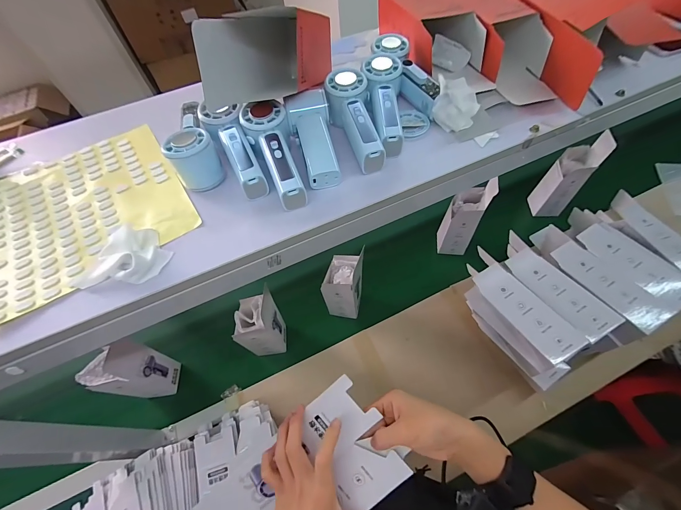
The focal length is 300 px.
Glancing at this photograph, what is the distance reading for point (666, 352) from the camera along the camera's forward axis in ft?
2.866

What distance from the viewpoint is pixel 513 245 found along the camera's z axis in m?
0.670

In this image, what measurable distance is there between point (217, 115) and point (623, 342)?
76.6cm

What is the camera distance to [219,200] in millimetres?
392

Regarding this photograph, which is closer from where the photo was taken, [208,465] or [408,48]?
[408,48]

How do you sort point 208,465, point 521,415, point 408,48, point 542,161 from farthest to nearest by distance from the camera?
point 542,161 → point 521,415 → point 208,465 → point 408,48

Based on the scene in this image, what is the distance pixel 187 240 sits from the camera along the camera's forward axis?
363 millimetres

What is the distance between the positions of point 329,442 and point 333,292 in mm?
353

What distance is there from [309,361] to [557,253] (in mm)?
585

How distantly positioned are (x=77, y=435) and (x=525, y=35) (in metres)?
0.973

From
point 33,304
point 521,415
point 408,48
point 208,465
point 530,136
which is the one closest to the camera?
point 33,304

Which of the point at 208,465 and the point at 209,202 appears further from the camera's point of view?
the point at 208,465

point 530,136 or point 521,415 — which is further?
point 521,415

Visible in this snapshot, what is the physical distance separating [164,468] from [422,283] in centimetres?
68.9

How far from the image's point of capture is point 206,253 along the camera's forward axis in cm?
35.8

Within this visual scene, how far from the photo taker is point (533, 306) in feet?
1.784

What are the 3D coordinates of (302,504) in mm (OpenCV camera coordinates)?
(-41, 270, 329)

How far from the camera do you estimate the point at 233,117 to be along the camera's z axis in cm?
39.3

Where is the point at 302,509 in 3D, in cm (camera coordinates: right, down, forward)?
(-4.1, 27.3, 32.6)

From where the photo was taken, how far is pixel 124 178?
42.3cm

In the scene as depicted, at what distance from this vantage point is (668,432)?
1052mm

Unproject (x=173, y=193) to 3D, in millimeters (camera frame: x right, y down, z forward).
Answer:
(-221, -81, 401)

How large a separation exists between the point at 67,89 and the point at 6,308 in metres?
2.511
